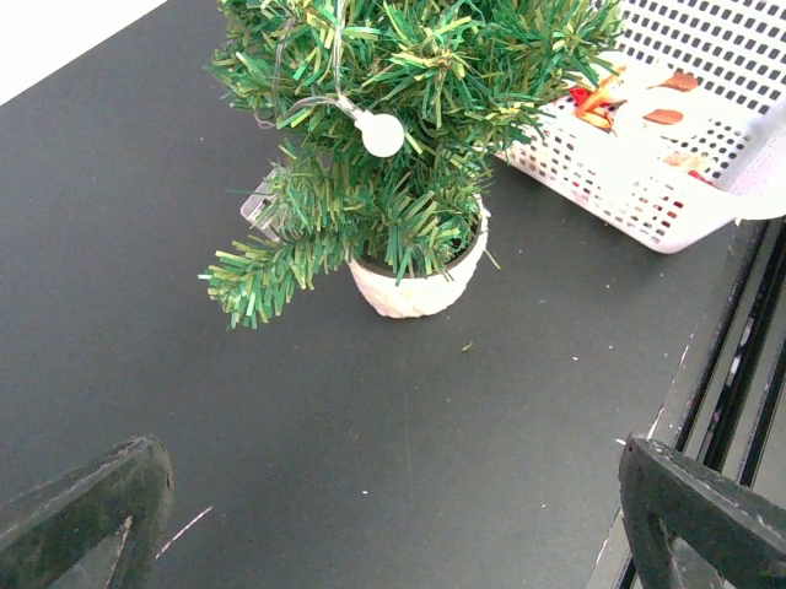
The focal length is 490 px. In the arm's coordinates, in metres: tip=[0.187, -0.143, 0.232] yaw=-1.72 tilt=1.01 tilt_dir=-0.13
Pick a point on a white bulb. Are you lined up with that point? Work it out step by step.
White bulb: at (383, 129)
Spot straight below the gripper: (410, 555)
Offset right in the image ≈ -0.007 m
Offset up in the image ≈ 0.123 m
Image right, in the arm's axes = (cos(yaw), sin(yaw)) = (cos(-1.72), sin(-1.72)) = (-0.149, -0.989)
Image up, in the arm's axes = (-sin(yaw), cos(yaw)) = (0.989, -0.149)
Move = offset right × image right + offset up × image up = -0.007 × (-0.149, -0.989) + 0.123 × (0.989, -0.149) = (0.123, -0.011) m
New position = tip + move = (0.187, -0.143) + (0.123, -0.011) = (0.310, -0.154) m
Length of the move = √(0.123² + (-0.011)²) = 0.123 m
Lined up (within 0.02 m)? 0.123 ≥ 0.02, so no
